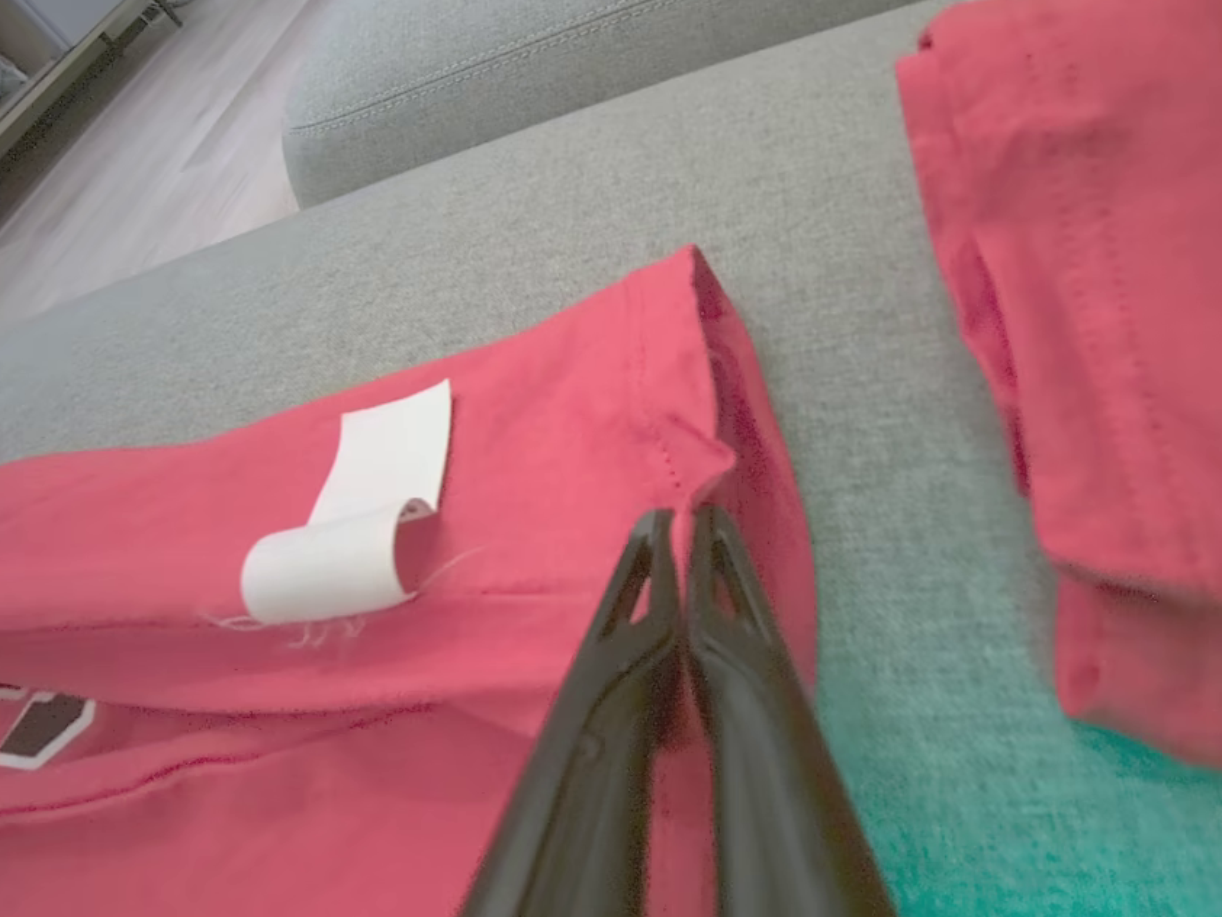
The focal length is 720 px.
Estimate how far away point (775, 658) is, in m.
0.074
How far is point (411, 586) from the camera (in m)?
0.120
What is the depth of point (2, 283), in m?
1.557
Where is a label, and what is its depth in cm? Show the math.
Pixel: (356, 534)
Edge pixels: (296, 622), (450, 398)
Apparent size = √((450 - 296)² + (622 - 398)²) = 272 px
Actual size ≈ 4.9 cm
Distance = focal length × actual size / apparent size = 720 × 4.9 / 272 = 13.0 cm
